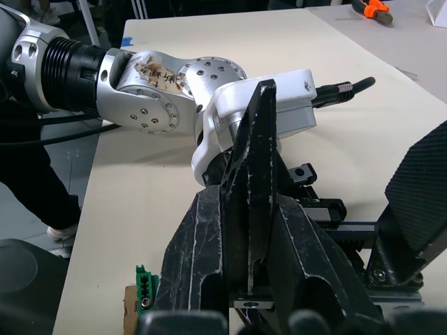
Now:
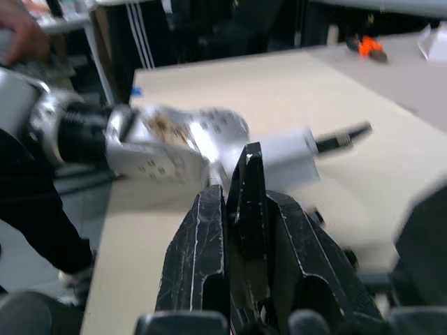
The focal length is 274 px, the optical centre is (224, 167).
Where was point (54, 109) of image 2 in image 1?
[38, 45]
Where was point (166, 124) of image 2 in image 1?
[160, 70]
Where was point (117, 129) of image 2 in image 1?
[108, 73]
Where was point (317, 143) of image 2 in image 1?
[317, 89]
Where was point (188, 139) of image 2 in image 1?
[183, 86]
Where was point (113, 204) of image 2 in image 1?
[102, 156]
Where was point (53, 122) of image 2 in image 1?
[37, 59]
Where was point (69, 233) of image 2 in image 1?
[57, 189]
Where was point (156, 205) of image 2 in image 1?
[147, 157]
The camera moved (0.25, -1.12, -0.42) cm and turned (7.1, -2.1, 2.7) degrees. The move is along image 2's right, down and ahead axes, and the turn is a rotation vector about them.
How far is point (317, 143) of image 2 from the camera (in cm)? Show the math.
In image 1: (317, 89)
Lens distortion: small
Corrected for the turn = (317, 89) rotated by (-7.1, 2.1, -2.7) degrees = (323, 119)
Shift in y = 119 - 143 = -24 px
Pixels from centre = 119 - 167 = -48 px
Depth = (focal length * move down - pixels from centre * move ahead) / shift = (274 * (-1.12) - (-48) * (-0.42)) / (-24) = (-306.88 - 20.16) / (-24) = -327.04 / (-24) = 13.6 cm
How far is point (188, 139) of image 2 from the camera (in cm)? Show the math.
In image 1: (183, 86)
Lens distortion: small
Corrected for the turn = (183, 86) rotated by (-7.1, 2.1, -2.7) degrees = (191, 124)
Shift in y = 124 - 139 = -15 px
Pixels from centre = 124 - 167 = -43 px
Depth = (focal length * move down - pixels from centre * move ahead) / shift = (274 * (-1.12) - (-43) * (-0.42)) / (-15) = (-306.88 - 18.06) / (-15) = -324.94 / (-15) = 21.7 cm
